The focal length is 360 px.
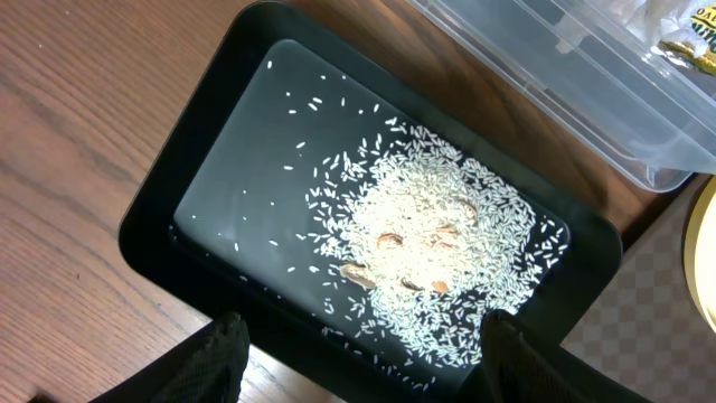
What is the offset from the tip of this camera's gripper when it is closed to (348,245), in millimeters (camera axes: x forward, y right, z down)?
(164, -8, -3)

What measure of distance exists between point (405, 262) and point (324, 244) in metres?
0.058

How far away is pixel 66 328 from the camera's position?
0.918 feet

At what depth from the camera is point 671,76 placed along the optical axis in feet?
0.675

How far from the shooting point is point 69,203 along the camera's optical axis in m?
0.265

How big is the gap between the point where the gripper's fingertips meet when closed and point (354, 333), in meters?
0.185

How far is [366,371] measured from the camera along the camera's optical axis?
26.9cm

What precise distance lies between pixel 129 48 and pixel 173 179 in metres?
0.099

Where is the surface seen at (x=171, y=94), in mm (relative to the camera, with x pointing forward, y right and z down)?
(252, -132, -75)

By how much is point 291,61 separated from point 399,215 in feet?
0.417

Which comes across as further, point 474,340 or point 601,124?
point 474,340

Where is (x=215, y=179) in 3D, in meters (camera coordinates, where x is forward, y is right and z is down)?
(0.256, -0.103, -0.016)

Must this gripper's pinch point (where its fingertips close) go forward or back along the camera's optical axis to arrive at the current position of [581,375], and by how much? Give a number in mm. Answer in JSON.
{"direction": "back", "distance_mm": 34}

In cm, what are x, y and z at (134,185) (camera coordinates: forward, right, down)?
(26.2, -16.4, -1.2)

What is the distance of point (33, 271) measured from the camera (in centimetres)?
27.4

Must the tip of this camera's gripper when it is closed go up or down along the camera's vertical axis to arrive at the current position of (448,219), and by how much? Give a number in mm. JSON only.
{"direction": "up", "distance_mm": 22}

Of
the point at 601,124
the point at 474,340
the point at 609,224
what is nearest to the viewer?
the point at 609,224

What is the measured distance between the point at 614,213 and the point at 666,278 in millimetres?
60

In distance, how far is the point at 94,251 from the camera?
27.0 centimetres

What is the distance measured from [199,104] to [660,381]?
0.375 metres

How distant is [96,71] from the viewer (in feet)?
0.823

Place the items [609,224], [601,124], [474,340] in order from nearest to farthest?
[609,224] → [601,124] → [474,340]

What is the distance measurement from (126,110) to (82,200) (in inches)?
3.00

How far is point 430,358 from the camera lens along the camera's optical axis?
0.271 meters

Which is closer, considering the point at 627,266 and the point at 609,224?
the point at 609,224

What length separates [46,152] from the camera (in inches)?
10.25

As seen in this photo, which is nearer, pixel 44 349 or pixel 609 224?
pixel 609 224
